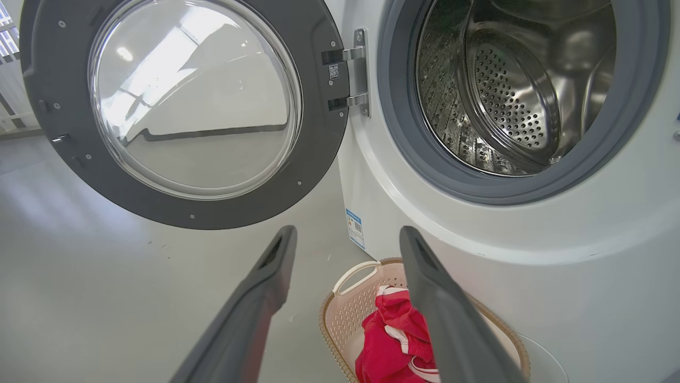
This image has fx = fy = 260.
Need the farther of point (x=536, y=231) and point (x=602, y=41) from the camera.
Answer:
point (x=602, y=41)
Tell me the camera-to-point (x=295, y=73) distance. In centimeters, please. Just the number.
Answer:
41.4
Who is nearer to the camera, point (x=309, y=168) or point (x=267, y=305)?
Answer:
point (x=267, y=305)
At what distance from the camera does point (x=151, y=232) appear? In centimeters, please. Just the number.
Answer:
102.6
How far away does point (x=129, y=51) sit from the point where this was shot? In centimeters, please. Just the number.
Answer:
33.6
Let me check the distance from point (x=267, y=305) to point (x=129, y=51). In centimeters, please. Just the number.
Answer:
43.7
